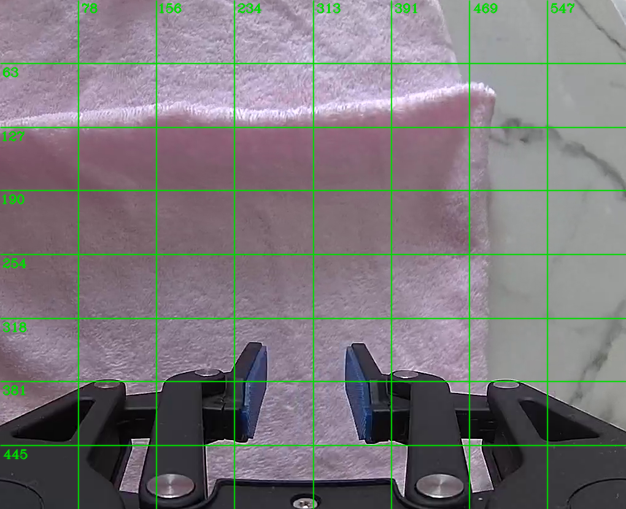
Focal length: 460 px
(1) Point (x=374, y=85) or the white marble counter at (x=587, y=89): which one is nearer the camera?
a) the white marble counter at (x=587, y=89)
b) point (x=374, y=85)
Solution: b
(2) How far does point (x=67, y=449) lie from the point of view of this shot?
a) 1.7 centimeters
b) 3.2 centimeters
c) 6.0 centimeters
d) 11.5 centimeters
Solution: c
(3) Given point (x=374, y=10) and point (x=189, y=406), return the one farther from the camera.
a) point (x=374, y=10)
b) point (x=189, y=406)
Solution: a
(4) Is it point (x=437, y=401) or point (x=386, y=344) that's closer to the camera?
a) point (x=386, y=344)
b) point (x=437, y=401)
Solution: b
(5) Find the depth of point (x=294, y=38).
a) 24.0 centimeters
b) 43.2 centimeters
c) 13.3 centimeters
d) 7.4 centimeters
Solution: a
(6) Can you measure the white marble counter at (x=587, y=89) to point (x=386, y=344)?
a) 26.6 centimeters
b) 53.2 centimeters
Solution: a
